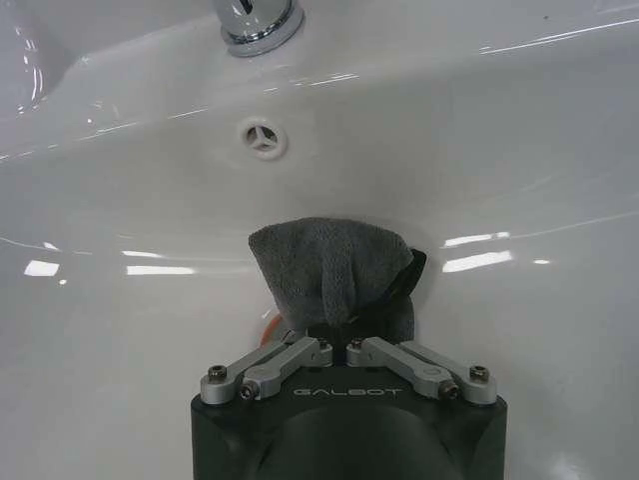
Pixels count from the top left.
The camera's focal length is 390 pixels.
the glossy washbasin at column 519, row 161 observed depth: 21 centimeters.
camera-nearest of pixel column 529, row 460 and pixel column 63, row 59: Pixel column 529, row 460.
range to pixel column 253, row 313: 28 centimeters.
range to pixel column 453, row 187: 23 centimeters.
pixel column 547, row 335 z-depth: 22 centimeters.
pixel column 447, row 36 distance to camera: 19 centimeters.
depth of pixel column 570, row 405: 21 centimeters.
